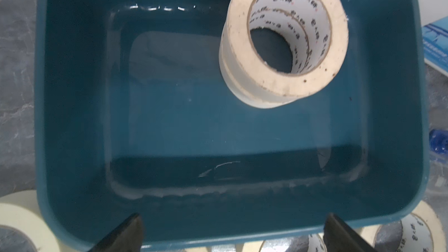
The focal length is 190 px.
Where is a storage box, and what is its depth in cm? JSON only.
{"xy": [75, 98], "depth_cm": 17.4}
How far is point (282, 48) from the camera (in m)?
0.241
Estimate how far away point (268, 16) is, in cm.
21.0
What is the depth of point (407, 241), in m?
0.248
